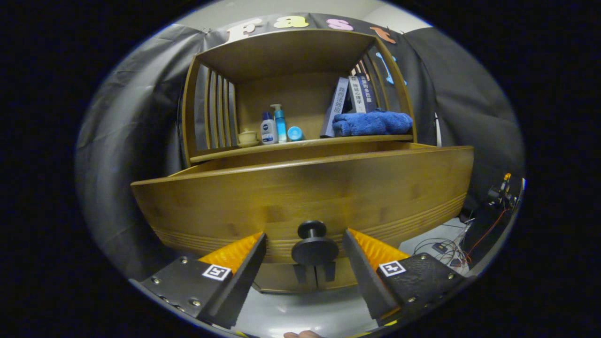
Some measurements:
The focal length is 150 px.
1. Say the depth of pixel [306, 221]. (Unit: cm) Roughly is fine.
14 cm.
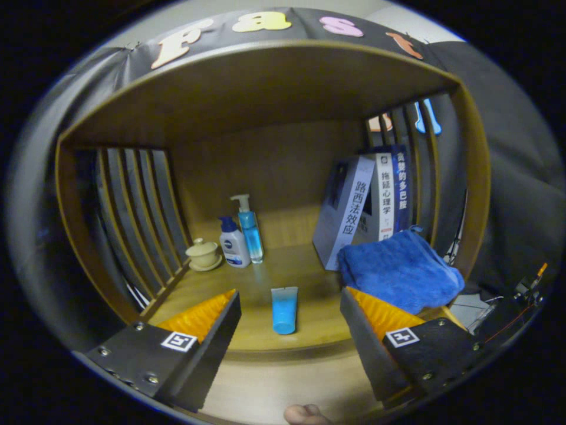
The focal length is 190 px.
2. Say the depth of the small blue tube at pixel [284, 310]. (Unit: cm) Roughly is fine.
24 cm.
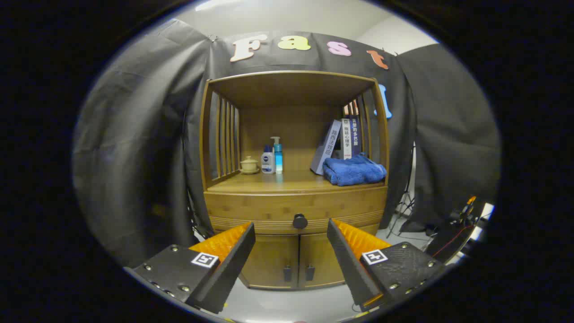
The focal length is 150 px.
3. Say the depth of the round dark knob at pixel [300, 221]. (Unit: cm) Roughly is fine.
33 cm.
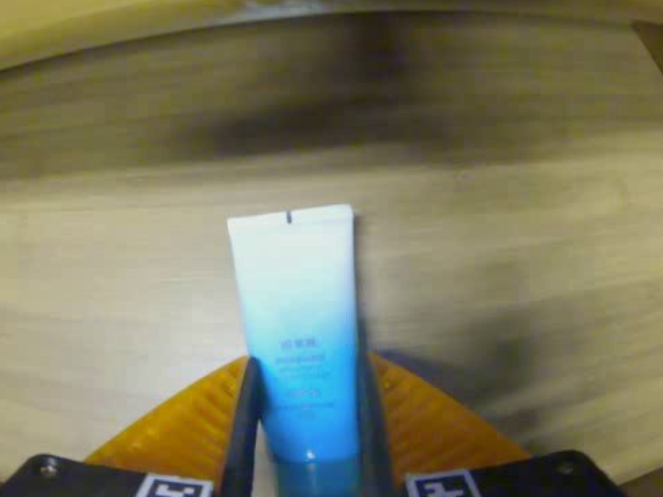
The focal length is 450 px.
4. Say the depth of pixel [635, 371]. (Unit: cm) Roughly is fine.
17 cm.
